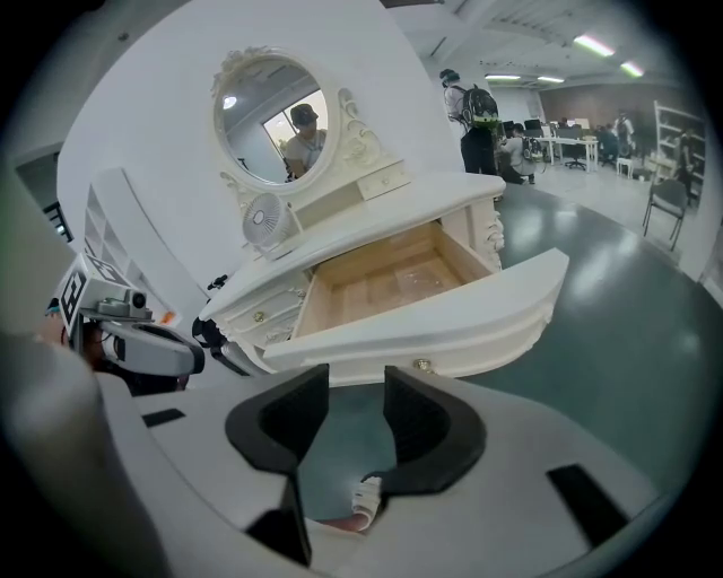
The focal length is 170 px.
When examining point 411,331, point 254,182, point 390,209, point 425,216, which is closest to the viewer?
point 411,331

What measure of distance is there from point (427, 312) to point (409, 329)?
0.025m

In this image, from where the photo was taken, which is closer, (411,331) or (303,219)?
(411,331)

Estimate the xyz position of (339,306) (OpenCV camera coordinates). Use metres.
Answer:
(-0.049, 0.047, 0.398)

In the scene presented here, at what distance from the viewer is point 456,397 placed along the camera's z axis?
0.056 meters

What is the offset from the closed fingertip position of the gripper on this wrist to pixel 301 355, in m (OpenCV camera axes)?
(-0.066, 0.032, 0.090)

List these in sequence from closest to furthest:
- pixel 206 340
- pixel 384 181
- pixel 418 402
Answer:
pixel 418 402 < pixel 384 181 < pixel 206 340

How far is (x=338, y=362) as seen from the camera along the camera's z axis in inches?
7.73

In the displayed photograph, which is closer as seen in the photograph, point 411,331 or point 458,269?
point 411,331

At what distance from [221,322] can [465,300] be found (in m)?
0.699

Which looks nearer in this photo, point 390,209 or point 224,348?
point 390,209

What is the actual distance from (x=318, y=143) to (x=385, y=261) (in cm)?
57.5

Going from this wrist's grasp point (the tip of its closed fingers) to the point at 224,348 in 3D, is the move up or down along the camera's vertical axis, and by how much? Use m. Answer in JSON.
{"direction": "down", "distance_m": 0.260}

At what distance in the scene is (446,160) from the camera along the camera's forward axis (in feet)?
1.857

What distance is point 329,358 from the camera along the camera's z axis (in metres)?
0.193

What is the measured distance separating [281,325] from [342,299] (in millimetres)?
244

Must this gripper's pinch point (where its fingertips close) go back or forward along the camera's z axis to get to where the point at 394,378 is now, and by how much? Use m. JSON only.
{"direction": "back", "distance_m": 0.024}

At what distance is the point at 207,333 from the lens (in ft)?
2.224

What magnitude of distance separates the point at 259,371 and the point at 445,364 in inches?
40.79

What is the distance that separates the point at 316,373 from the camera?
0.087m

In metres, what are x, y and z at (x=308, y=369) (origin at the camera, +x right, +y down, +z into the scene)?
(-0.030, 0.048, 0.091)

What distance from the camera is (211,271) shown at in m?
0.874

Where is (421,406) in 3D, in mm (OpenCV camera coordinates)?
(26, 51, 61)

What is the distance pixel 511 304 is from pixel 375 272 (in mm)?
338

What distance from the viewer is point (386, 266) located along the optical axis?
17.25 inches

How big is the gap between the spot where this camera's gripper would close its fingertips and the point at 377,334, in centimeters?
6.2

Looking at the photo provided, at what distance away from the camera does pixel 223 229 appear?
2.395 ft
